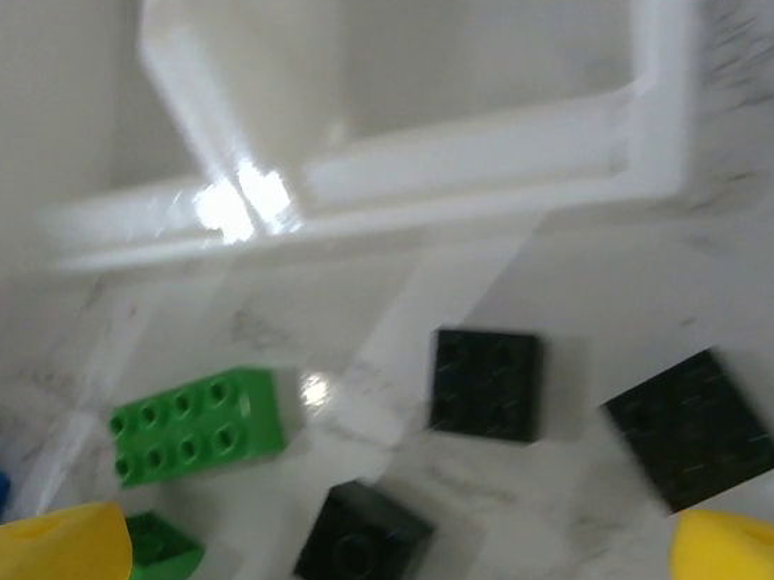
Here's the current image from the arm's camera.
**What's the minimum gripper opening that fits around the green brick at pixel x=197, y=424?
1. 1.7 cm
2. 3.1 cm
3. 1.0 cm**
2

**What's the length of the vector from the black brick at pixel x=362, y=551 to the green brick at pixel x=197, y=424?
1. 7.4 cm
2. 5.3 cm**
1

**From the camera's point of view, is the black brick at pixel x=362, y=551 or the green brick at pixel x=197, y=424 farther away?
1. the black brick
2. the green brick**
2

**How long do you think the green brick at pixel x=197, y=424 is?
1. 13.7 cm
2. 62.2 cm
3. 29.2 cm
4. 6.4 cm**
4

